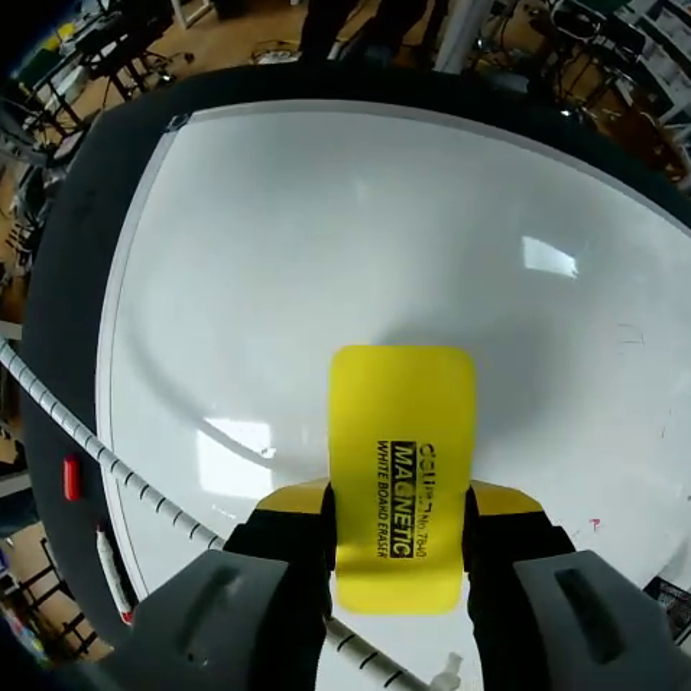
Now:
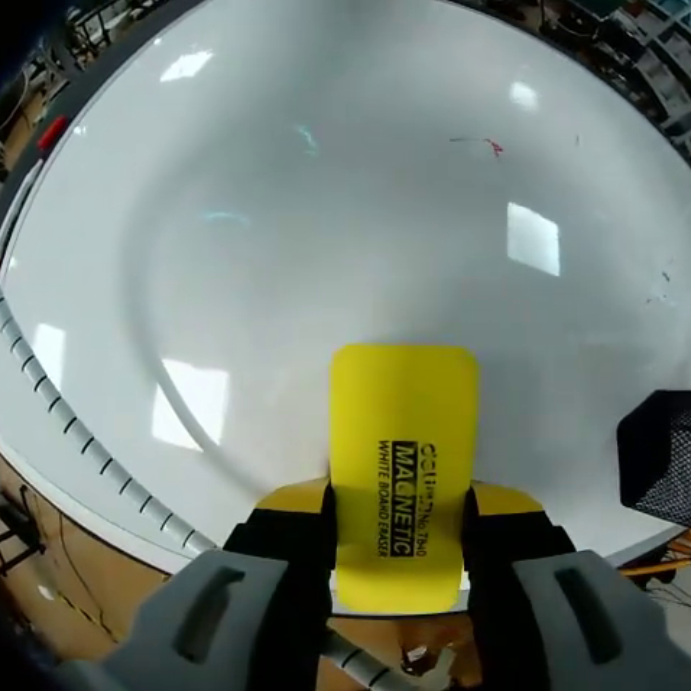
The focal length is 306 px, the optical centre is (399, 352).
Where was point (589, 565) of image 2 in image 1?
on the gripper
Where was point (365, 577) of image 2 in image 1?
moved
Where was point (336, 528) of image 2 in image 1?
on the gripper
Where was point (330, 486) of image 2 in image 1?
on the gripper
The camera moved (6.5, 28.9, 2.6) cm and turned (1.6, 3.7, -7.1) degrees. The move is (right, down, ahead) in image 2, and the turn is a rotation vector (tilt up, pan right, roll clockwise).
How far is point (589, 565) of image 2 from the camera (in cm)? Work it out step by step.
Same point in image 1: it moves with the camera, so can't triangulate
Depth ≈ 4.5 cm
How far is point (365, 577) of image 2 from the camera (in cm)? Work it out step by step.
Same point in image 1: it moved, so can't triangulate
Depth ≈ 8.3 cm
